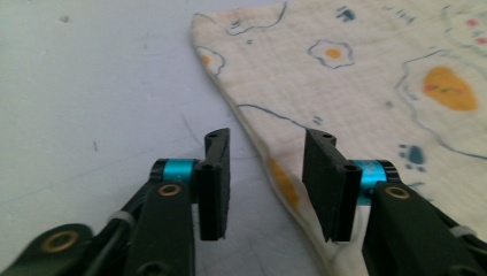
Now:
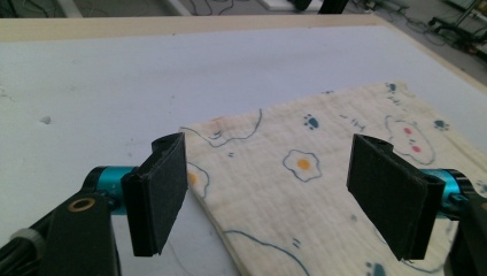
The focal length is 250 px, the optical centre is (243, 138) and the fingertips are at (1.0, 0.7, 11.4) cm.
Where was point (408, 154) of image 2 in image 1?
[468, 46]
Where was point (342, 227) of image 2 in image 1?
[374, 112]
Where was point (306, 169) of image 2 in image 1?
[335, 58]
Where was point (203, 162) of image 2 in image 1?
[219, 47]
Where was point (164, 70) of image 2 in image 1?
out of view
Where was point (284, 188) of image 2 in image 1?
[308, 73]
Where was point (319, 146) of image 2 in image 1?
[354, 37]
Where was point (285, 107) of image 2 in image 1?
[315, 0]
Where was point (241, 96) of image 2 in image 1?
out of view
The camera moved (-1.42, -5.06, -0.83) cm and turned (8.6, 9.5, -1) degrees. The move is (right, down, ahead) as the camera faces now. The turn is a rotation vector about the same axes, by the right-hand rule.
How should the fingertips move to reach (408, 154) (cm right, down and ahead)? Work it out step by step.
Match in image 1: (468, 46)
Lens distortion: small
Without the rotation = (468, 46) rotated by (-8.6, -9.5, 1) degrees = (397, 98)
Shift in y = 98 - 154 = -56 px
Pixels from centre = 98 - 138 = -40 px
Depth = (focal length * move down - pixels from centre * move ahead) / shift = (250 * (-5.06) - (-40) * (-0.83)) / (-56) = (-1265 - 33.2) / (-56) = -1298.2 / (-56) = 23.2 cm
Right of the camera = (x - centre x) * depth / focal length = (408 - 243) * 23.2 / 250 = 15.3 cm
Down from the camera = (y - centre y) * depth / focal length = (154 - 138) * 23.2 / 250 = 1.5 cm
Offset = (right, down, depth) - fingertips = (15.3, 1.5, 23.2) - (1.0, 0.7, 11.4) = (14.3, 0.8, 11.8) cm
Between the fingers? no
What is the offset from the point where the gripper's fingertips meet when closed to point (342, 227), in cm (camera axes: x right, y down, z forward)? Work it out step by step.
Match in image 1: (374, 112)
Lens distortion: small
Without the rotation = (374, 112) rotated by (-8.6, -9.5, 1) degrees = (325, 152)
Shift in y = 152 - 227 = -75 px
Pixels from centre = 152 - 138 = 14 px
Depth = (focal length * move down - pixels from centre * move ahead) / shift = (250 * (-5.06) - 14 * (-0.83)) / (-75) = (-1265 - (-11.62)) / (-75) = -1253.38 / (-75) = 16.7 cm
Right of the camera = (x - centre x) * depth / focal length = (342 - 243) * 16.7 / 250 = 6.6 cm
Down from the camera = (y - centre y) * depth / focal length = (227 - 138) * 16.7 / 250 = 5.9 cm
Offset = (right, down, depth) - fingertips = (6.6, 5.9, 16.7) - (1.0, 0.7, 11.4) = (5.6, 5.2, 5.3) cm
Between the fingers? no
